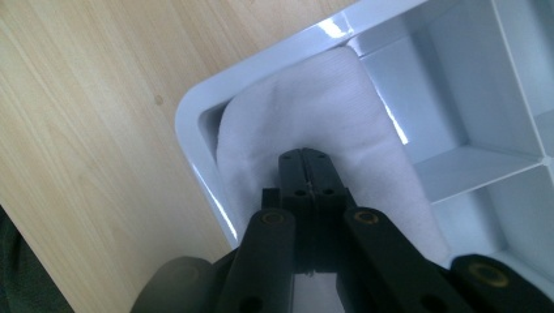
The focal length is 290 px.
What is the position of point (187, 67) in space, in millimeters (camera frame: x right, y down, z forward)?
(-56, -56, 177)

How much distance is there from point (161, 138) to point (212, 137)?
0.105 m

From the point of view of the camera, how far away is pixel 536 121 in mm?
152

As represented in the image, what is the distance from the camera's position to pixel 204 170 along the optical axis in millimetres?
102

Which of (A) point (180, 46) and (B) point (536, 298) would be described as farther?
(A) point (180, 46)

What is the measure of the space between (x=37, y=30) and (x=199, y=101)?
166 millimetres

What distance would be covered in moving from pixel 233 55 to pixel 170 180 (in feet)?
0.304

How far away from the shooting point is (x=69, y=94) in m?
0.188

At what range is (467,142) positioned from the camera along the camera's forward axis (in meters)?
0.165

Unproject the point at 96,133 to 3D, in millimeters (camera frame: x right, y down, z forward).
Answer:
(-122, -15, 191)

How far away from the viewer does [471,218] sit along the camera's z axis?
0.575ft

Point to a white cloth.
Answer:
[314, 111]

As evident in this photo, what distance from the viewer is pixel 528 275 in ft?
0.506

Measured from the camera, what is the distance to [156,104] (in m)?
0.184

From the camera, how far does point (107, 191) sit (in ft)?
0.652

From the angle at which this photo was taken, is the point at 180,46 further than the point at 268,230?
Yes

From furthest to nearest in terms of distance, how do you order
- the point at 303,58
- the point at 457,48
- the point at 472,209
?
the point at 472,209 > the point at 457,48 > the point at 303,58

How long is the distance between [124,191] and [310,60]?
167 mm
